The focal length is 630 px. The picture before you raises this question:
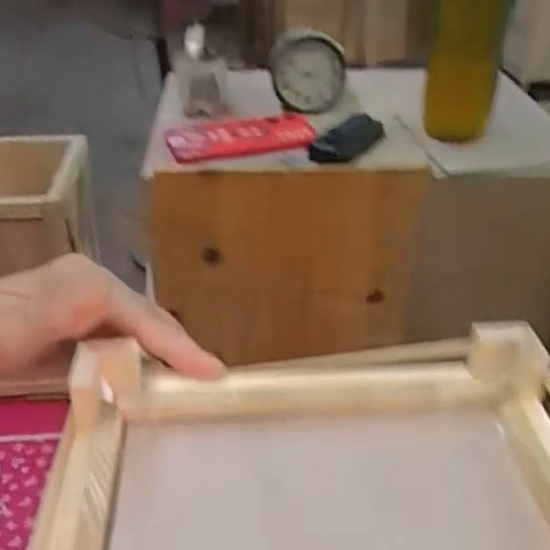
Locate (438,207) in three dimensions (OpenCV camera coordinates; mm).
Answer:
(167, -69, 642)

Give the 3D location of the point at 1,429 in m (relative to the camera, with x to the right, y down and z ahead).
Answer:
(-0.509, 0.287, 1.165)

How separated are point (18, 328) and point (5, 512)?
2.856 ft

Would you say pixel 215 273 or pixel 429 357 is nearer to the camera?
pixel 429 357

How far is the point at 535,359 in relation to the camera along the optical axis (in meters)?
0.281

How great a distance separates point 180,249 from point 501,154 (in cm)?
40.3

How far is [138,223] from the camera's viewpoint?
680 mm

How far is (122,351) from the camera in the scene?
0.910 ft

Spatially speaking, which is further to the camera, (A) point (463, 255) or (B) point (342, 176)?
(A) point (463, 255)

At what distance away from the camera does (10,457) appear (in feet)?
3.584

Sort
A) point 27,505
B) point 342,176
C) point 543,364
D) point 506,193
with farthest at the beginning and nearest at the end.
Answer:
point 27,505, point 506,193, point 342,176, point 543,364

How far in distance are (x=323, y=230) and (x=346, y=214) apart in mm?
32

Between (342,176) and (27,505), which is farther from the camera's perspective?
(27,505)

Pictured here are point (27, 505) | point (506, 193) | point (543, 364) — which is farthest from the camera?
point (27, 505)

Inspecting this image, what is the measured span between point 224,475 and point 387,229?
0.395 m

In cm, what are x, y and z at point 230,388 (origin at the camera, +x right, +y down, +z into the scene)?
(-2.1, 5.3, 29.4)

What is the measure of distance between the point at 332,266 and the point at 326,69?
0.264 meters

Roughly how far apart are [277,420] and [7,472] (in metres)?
0.934

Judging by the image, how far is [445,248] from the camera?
688mm

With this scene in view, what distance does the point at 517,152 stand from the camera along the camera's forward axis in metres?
0.762

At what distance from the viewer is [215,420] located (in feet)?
0.956

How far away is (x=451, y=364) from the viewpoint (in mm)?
302

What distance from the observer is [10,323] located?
0.282 meters
